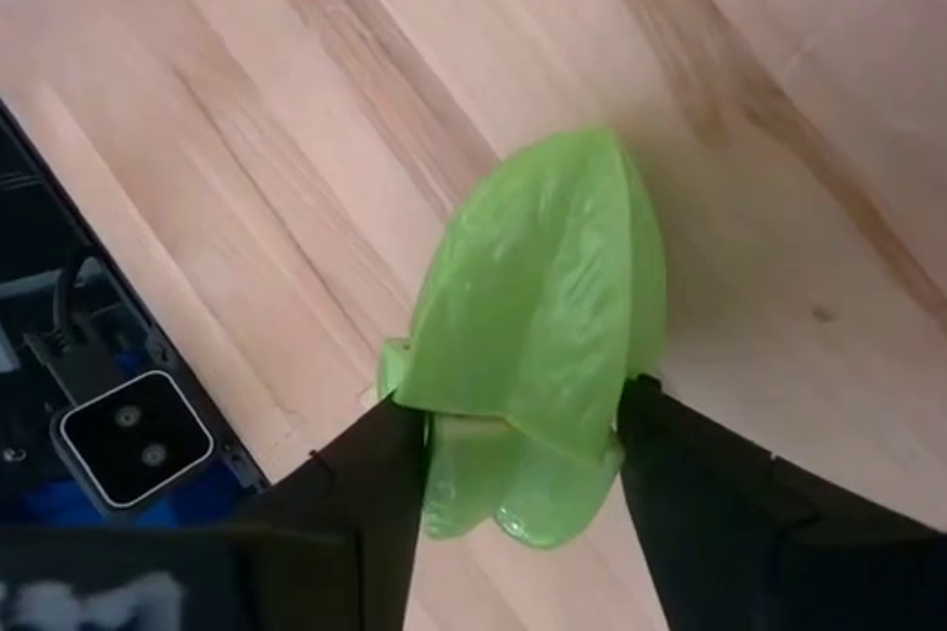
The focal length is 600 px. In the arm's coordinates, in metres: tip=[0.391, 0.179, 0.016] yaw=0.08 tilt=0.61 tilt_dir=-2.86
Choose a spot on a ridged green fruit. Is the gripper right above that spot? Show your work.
Ridged green fruit: at (538, 329)
Spot straight below the gripper: (520, 405)
Offset right in the picture ~ 0.006 m
Offset up in the picture ~ 0.020 m
Picture right, in the arm's axes = (cos(yaw), sin(yaw)) = (cos(0.08), sin(0.08)) = (0.997, 0.080)
Picture up, in the arm's axes = (-sin(yaw), cos(yaw)) = (-0.080, 0.997)
Move = offset right * picture right + offset up * picture up = 0.006 * (0.997, 0.080) + 0.020 * (-0.080, 0.997) = (0.004, 0.020) m
Target = tip + move = (0.391, 0.179) + (0.004, 0.020) = (0.395, 0.199) m
Length of the move = sqrt(0.004**2 + 0.020**2) = 0.02040 m
Lined up (within 0.02 m)? 0.02040 >= 0.02, so no
